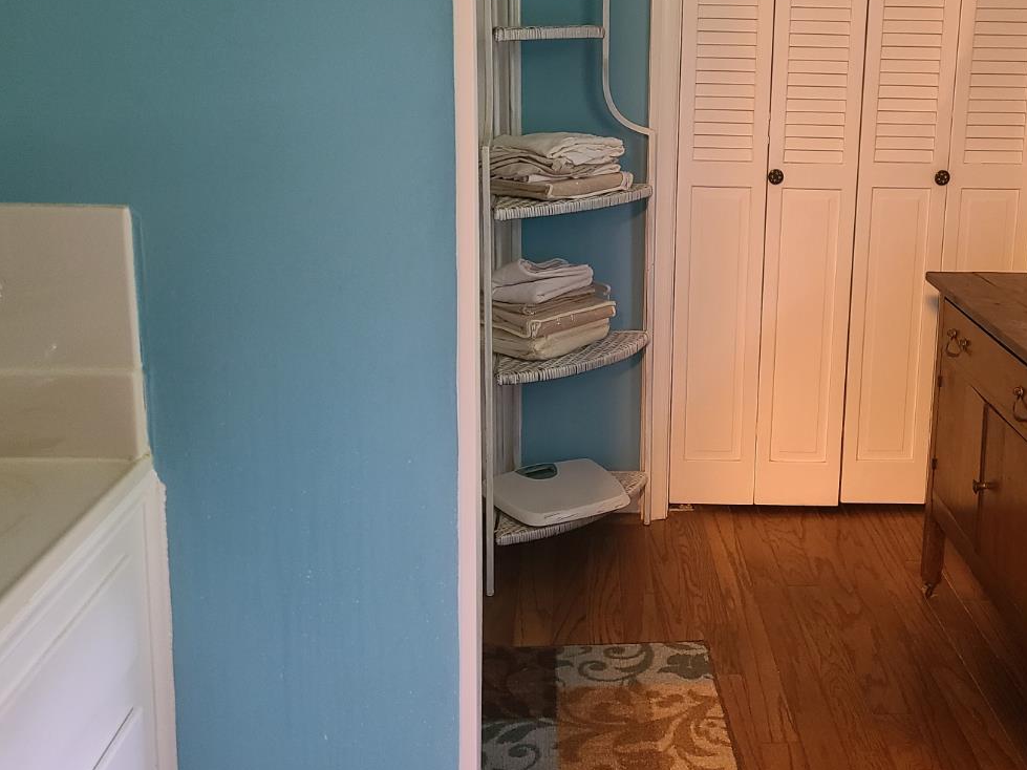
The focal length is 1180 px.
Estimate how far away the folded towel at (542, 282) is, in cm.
280.9
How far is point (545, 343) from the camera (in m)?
2.82
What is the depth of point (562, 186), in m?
2.78
